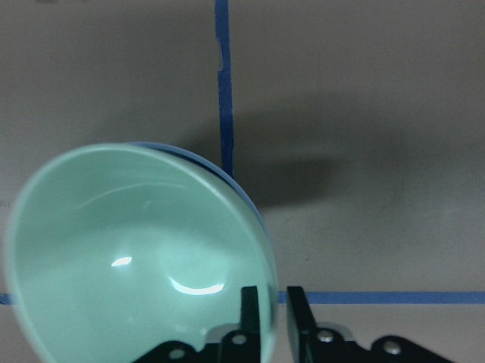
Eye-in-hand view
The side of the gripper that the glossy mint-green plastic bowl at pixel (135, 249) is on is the left.
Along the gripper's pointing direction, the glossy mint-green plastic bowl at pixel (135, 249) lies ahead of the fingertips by 7.1 centimetres.
